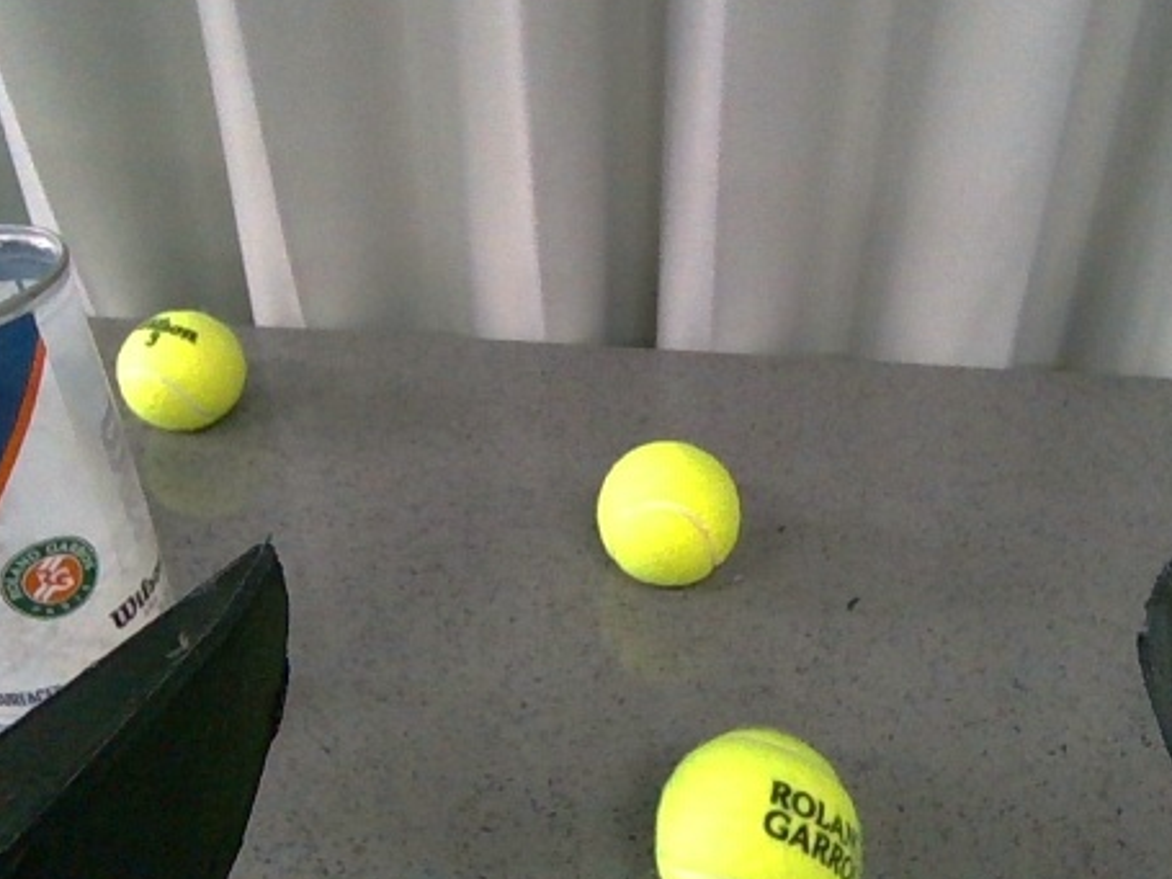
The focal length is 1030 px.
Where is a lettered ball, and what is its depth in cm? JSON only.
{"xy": [181, 364], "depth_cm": 56.9}
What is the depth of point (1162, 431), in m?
0.614
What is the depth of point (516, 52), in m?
0.583
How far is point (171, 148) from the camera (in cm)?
69.3
